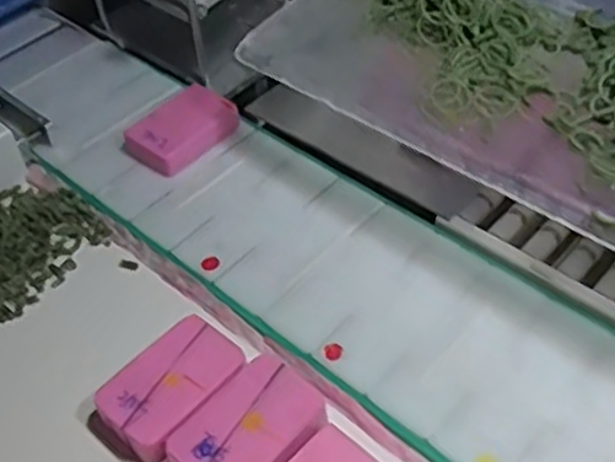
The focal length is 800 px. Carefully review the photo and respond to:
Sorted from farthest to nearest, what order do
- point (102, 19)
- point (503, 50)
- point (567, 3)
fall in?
1. point (102, 19)
2. point (567, 3)
3. point (503, 50)

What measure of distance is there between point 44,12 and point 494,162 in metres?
0.48

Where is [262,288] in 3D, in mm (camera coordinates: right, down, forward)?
(-26, 33, 458)

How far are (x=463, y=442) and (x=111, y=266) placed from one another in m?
0.23

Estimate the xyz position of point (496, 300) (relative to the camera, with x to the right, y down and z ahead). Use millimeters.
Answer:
(104, 38, 441)

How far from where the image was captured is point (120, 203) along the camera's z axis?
51.2 centimetres

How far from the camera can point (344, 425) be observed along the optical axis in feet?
1.26

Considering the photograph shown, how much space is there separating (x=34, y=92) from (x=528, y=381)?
0.41 metres

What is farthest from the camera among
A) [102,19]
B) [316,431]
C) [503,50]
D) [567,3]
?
[102,19]

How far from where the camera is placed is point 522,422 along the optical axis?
39.0cm

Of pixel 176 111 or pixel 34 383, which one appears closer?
pixel 34 383

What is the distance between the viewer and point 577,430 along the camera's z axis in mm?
385

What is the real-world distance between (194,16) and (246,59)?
0.349 feet

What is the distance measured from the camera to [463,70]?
42.2cm

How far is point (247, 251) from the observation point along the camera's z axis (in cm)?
48.0

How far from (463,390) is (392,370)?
3.7 cm

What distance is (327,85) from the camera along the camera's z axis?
1.457 ft

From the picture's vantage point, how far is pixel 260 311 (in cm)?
44.4

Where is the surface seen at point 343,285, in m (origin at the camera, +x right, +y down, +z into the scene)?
(0.020, 0.031, 0.454)

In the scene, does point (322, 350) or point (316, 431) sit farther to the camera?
point (322, 350)

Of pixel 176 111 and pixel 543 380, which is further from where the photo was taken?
pixel 176 111

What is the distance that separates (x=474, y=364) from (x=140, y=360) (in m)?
0.17

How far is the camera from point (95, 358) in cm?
43.3
